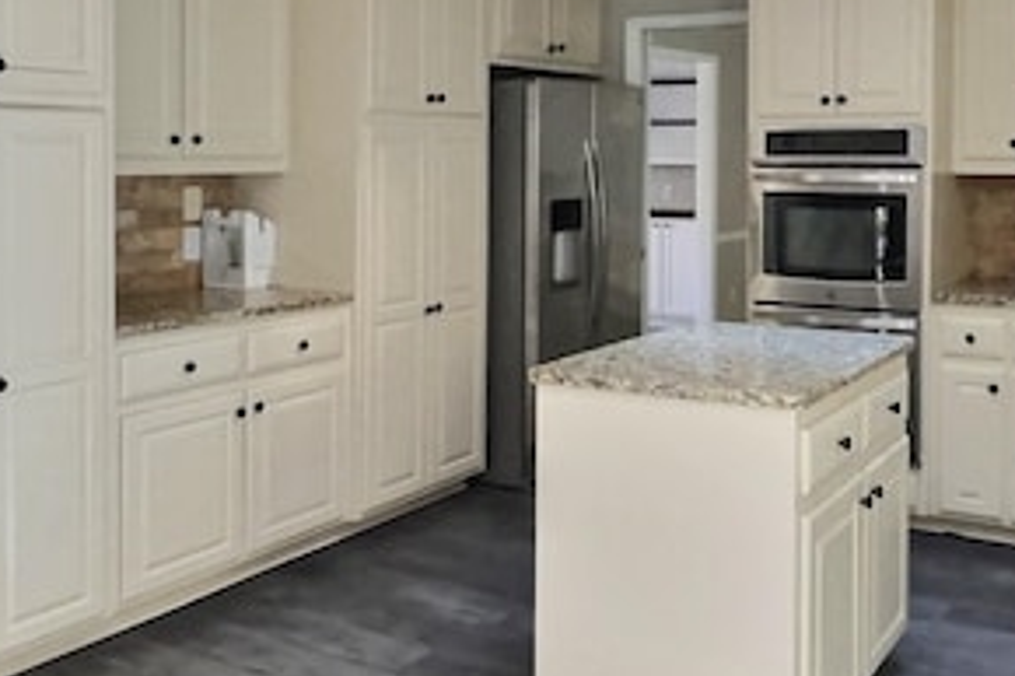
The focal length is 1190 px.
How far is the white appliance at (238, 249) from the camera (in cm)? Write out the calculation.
Edges: (238, 209), (238, 290)
Real span ≈ 29.0 cm
Apparent span = 290 - 209 = 81 px
Distance from the camera = focal length · real span / apparent span = 1190 · 29.0 / 81 = 426.0 cm
